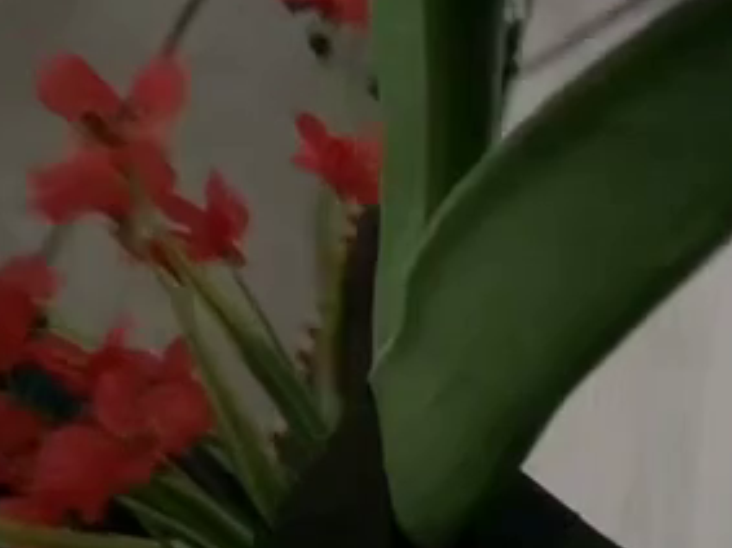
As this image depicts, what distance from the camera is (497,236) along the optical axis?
0.072 metres

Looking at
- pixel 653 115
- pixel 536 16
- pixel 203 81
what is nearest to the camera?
pixel 653 115

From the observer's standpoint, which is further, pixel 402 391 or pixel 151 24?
pixel 151 24

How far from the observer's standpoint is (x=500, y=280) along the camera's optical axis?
73mm

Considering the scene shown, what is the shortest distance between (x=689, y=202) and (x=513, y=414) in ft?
0.077

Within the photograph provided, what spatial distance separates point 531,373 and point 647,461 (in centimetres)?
38.8

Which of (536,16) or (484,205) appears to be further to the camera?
(536,16)

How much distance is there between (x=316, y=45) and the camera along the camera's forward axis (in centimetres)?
242.2

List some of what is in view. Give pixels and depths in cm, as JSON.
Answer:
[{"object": "stem", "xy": [433, 65], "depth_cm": 8.4}, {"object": "broad leaf", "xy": [624, 169], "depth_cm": 6.6}]

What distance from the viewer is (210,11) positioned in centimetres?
287.5

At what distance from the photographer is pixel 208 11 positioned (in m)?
2.886

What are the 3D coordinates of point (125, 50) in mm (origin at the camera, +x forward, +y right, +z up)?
(2990, -865, 800)

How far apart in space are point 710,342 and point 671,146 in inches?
16.76

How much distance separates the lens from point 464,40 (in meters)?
0.082

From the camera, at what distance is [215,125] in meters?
2.396

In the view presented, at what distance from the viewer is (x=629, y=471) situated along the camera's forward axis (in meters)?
0.429

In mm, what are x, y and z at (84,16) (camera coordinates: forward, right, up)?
(3350, -1138, 1034)

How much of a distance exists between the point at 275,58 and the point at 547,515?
2.513 m
